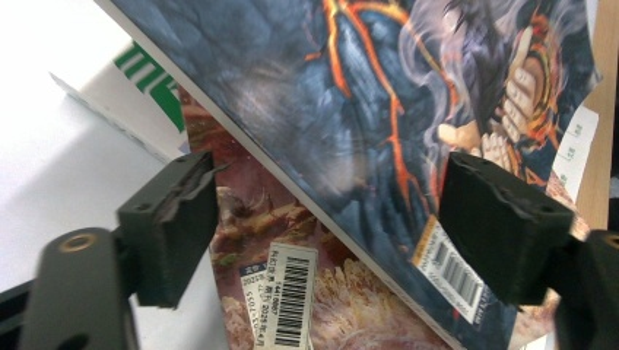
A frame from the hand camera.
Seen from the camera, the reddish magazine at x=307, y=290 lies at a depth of 12 cm.
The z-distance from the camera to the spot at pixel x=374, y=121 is 10 cm.
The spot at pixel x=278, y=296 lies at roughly 12 cm from the camera.
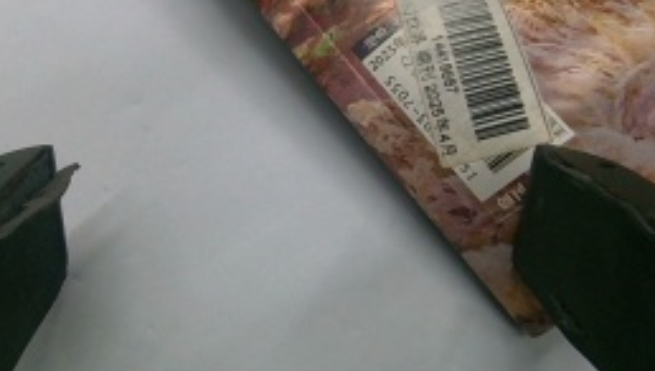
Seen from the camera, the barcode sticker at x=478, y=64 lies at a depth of 12 cm.
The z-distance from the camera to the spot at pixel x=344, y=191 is 12 cm.
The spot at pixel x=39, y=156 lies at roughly 8 cm from the camera.
